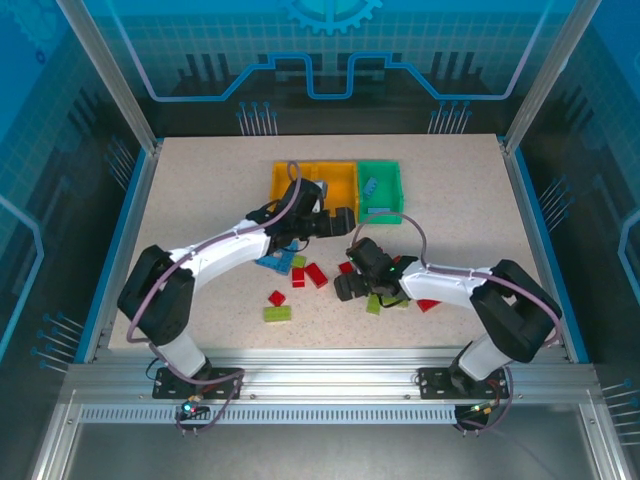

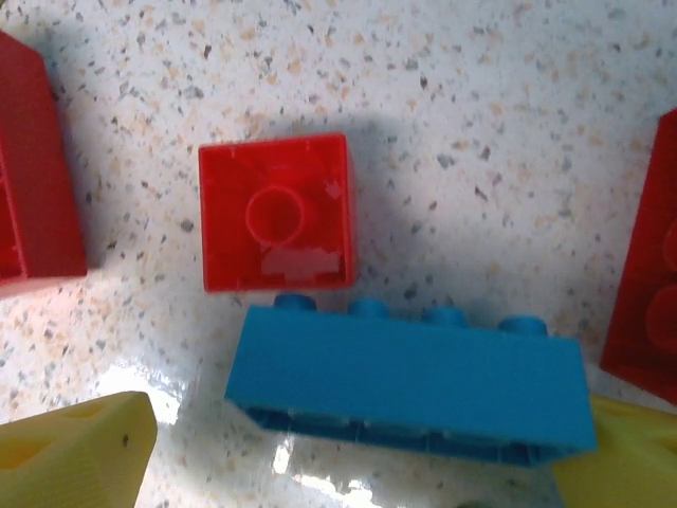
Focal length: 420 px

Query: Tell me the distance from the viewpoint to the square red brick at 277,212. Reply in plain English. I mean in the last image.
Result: The depth at the square red brick at 277,212 is 9.2 cm.
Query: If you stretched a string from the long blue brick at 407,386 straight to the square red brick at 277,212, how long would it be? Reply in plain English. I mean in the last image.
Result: The long blue brick at 407,386 and the square red brick at 277,212 sit about 4.6 cm from each other.
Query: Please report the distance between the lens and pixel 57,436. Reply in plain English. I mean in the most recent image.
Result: The distance from the camera to pixel 57,436 is 7.0 cm.
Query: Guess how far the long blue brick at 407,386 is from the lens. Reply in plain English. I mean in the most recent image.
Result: From the lens, the long blue brick at 407,386 is about 7.2 cm away.
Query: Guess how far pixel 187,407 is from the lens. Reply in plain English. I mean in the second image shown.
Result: In camera coordinates, pixel 187,407 has a depth of 11.2 cm.
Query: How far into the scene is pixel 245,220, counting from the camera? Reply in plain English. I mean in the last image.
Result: The camera sees pixel 245,220 at a depth of 8.9 cm.
